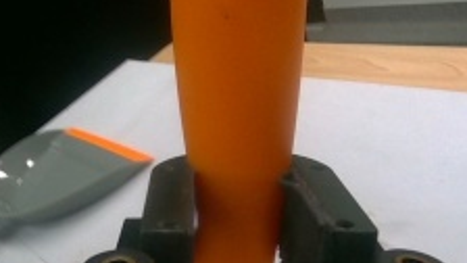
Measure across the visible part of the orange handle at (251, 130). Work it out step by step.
Real size ~ 2.2 cm
Opposite edges: (184, 130), (292, 130)
Size in the image = 292 - 184 = 108 px
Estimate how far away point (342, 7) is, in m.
1.962
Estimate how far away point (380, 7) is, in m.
1.877
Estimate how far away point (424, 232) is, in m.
0.280
